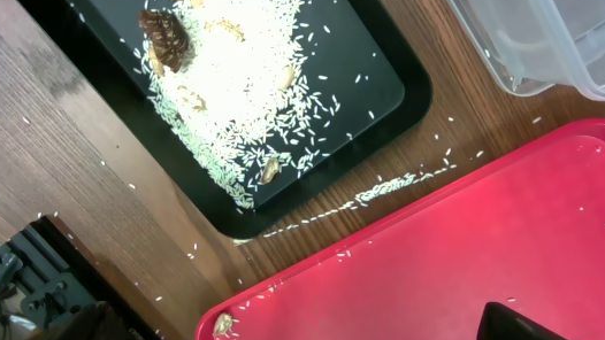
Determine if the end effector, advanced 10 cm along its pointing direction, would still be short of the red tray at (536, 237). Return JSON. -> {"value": true}
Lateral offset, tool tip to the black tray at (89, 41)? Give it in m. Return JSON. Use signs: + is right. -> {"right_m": -0.160}
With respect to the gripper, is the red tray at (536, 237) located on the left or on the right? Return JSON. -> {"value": "right"}
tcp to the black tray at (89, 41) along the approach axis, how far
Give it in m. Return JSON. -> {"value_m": 0.230}
